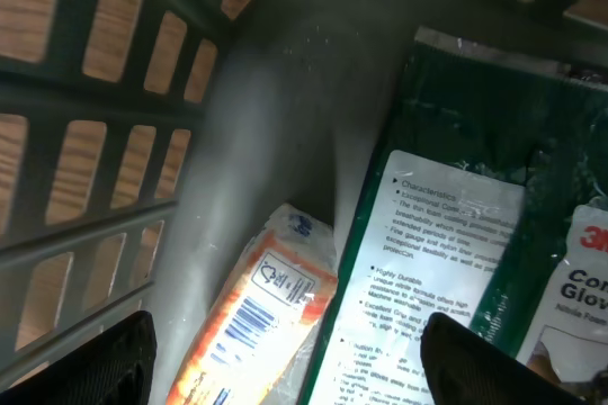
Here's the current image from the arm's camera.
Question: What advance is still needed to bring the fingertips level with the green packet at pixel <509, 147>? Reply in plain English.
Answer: Still 6 cm.

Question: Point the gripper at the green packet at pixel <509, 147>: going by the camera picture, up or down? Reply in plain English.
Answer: Up in the wrist-cam view.

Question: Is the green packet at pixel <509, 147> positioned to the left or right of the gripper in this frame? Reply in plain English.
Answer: The green packet at pixel <509, 147>? right.

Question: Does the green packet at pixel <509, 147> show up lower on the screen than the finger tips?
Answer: No.

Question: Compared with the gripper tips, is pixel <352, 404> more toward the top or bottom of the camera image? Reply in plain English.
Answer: Pixel <352, 404> is closer to the bottom edge than the gripper tips.

